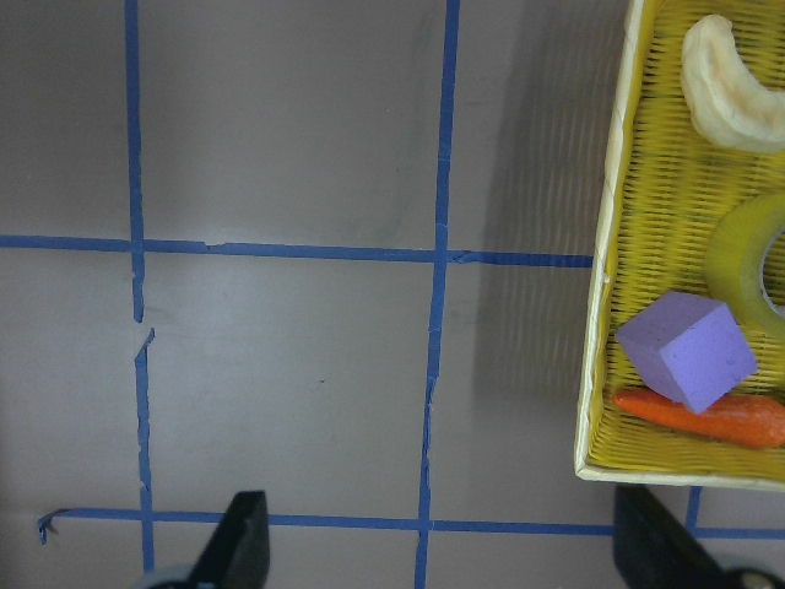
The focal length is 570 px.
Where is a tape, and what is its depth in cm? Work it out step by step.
Pixel: (742, 239)
Endpoints: (745, 203), (745, 324)
Span in pixels = 324 - 203 = 121 px
Real span ~ 9.4 cm
Distance from the camera = focal length * real span / span in pixels = 570 * 9.4 / 121 = 44.3 cm
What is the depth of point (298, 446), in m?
0.492
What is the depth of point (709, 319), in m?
0.397
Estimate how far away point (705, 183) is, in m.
0.448
